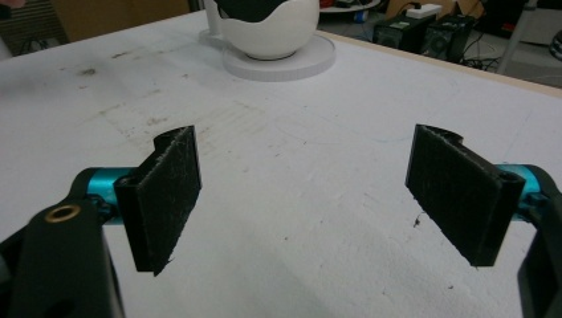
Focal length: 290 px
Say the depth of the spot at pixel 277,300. around 16.0 cm
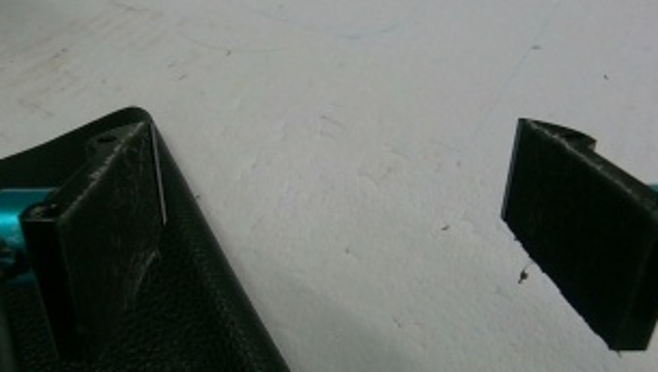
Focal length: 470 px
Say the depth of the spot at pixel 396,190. around 19.0 cm
